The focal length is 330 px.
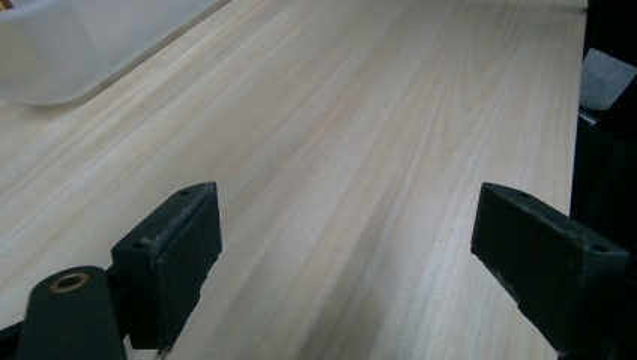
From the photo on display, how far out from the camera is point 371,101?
7.41 inches

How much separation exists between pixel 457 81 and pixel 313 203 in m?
0.13

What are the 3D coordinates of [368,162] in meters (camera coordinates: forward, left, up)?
(0.165, -0.025, 0.009)

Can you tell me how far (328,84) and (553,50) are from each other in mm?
192

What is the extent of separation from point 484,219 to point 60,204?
154mm

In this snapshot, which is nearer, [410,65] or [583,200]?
[410,65]

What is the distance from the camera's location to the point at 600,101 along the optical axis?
1239 millimetres

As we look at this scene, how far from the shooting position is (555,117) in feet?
0.68

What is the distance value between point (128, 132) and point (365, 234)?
119 mm

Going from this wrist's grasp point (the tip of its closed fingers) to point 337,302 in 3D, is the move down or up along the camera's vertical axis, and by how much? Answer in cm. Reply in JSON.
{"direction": "down", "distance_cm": 4.1}

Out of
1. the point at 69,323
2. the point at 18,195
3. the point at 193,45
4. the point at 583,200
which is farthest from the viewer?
the point at 583,200

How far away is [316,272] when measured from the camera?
0.436 feet

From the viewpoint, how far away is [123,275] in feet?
0.21

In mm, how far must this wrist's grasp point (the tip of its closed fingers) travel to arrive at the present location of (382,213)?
44

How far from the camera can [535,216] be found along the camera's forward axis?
71 mm

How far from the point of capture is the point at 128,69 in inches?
6.60

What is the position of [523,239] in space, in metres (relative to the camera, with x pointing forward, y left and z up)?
(0.074, -0.047, -0.014)

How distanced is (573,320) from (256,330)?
0.10m

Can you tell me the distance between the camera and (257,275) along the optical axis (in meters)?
0.13

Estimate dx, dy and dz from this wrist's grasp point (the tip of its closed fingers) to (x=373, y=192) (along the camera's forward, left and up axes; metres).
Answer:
(0.043, -0.017, 0.001)

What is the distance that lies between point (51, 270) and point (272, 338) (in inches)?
3.30

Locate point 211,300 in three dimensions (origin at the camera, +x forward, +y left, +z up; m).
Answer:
(0.121, 0.040, -0.045)

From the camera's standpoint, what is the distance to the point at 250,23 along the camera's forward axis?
0.676 ft

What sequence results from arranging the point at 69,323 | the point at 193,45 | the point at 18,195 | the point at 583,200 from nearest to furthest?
the point at 69,323 → the point at 18,195 → the point at 193,45 → the point at 583,200

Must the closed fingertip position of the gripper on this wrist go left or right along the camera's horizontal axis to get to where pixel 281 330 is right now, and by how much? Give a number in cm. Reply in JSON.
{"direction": "left", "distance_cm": 2.3}

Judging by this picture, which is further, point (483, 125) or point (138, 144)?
point (483, 125)
